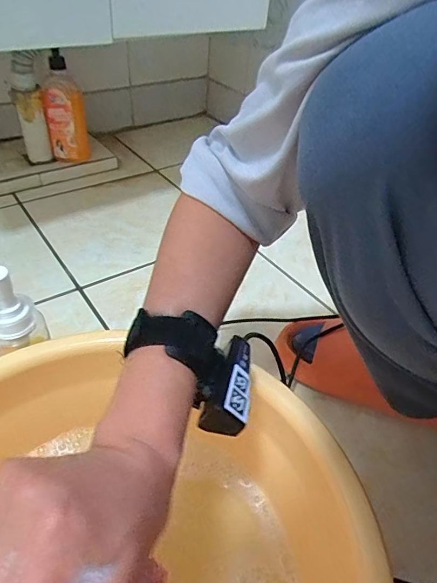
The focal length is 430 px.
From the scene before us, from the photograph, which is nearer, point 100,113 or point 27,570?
point 27,570

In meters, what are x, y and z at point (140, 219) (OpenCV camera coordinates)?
(-0.155, -0.143, 0.851)

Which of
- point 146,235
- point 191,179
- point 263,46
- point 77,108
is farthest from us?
point 263,46

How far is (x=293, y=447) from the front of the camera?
14.72 inches

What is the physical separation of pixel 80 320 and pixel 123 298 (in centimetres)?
7.3

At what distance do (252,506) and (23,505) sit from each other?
28.4cm

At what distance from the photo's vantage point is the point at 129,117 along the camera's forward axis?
4.158 feet

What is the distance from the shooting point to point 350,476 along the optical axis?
0.323m

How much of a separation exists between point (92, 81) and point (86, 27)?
495mm

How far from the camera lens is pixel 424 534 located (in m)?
0.433

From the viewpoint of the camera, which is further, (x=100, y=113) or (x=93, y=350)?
(x=100, y=113)

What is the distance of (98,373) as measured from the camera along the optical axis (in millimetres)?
428

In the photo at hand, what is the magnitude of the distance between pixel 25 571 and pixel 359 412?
440 millimetres

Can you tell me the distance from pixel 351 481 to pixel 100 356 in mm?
249

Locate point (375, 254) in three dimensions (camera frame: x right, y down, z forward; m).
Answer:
(0.074, -0.017, 0.202)

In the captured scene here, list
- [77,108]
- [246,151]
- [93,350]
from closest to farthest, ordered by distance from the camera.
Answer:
[246,151]
[93,350]
[77,108]

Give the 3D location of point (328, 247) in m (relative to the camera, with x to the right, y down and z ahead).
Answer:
(0.060, -0.024, 0.234)

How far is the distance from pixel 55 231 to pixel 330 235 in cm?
68.3

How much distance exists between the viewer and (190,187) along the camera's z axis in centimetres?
32.1

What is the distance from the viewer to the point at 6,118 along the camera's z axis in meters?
1.031

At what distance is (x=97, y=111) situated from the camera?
3.822 ft

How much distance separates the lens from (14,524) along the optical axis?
0.175 meters

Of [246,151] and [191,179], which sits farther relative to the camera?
[191,179]
